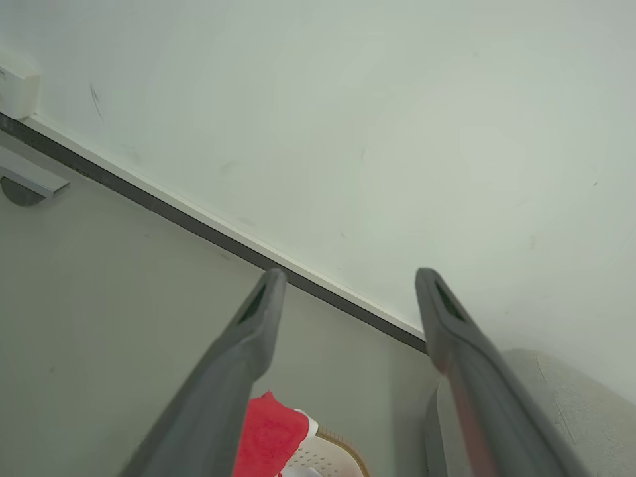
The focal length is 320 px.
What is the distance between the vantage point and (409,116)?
0.581 meters

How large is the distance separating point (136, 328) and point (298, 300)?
0.356 meters

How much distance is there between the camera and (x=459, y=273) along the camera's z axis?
75.2 cm

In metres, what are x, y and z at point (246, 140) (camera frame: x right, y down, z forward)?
(-0.137, -0.189, 0.643)

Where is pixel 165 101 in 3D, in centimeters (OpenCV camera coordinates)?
(-27.9, -25.3, 62.2)

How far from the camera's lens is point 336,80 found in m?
0.567

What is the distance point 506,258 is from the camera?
71.5 cm

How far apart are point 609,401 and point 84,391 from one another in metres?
0.849

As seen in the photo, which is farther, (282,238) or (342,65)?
(282,238)

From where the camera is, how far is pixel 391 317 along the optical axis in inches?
33.28

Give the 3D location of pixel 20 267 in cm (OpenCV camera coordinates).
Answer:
(-47.0, 4.7, 52.7)

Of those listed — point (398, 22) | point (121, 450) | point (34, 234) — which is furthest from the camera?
point (34, 234)

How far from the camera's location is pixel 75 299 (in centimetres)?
53.8

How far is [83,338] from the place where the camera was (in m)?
0.505

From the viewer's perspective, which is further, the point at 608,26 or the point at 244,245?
the point at 244,245

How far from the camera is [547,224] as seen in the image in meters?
0.656

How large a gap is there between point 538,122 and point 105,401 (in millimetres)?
832

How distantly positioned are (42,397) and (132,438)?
0.416ft

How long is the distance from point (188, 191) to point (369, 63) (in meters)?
0.445

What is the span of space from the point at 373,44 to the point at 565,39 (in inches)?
12.08

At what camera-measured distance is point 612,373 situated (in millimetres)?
886

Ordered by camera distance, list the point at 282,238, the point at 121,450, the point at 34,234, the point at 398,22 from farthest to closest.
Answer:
1. the point at 282,238
2. the point at 34,234
3. the point at 398,22
4. the point at 121,450

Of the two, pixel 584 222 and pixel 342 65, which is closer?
pixel 342 65
